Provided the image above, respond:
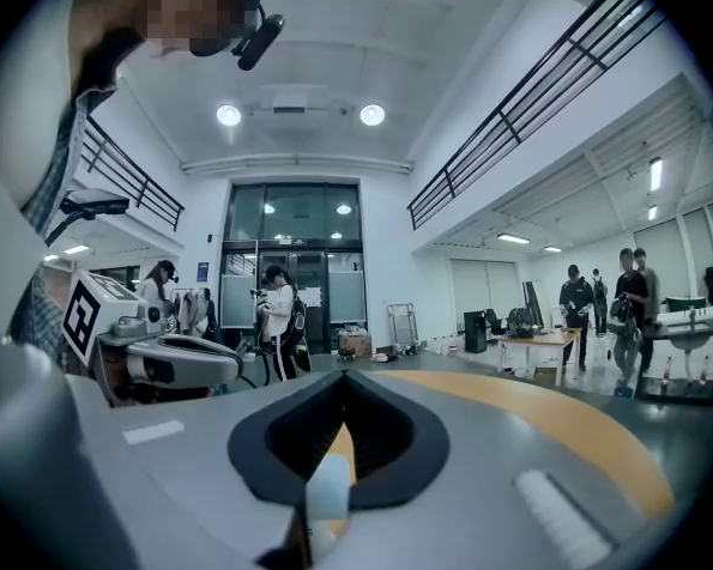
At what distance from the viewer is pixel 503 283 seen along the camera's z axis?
155.31 inches

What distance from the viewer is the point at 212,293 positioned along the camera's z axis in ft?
8.97

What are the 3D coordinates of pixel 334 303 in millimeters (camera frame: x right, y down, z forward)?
(-407, 352, 3386)

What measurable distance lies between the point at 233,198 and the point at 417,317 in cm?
457.5

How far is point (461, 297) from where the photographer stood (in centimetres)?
368.0

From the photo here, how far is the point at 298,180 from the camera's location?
3449mm

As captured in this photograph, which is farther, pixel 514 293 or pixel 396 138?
pixel 514 293

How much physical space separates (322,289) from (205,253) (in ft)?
7.77

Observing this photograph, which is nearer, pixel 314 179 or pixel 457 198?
pixel 457 198

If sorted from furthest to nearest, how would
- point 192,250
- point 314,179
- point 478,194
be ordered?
point 314,179 > point 192,250 > point 478,194

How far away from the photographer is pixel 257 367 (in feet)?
8.02

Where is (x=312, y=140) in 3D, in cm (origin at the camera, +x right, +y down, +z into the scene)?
(-85.6, -285.9, 296.4)

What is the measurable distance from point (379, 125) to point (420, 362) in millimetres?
4144

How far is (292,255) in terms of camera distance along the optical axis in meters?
3.38

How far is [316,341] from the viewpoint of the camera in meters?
3.23

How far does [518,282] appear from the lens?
4.00 meters

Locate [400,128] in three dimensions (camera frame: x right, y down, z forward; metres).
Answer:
(0.845, -2.916, 2.722)

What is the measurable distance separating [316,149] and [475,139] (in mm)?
2877

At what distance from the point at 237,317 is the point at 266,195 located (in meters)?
2.59

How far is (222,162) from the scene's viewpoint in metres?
2.71

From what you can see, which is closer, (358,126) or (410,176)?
(358,126)

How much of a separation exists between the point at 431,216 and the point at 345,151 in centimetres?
222.3

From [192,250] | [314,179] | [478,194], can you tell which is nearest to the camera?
[478,194]
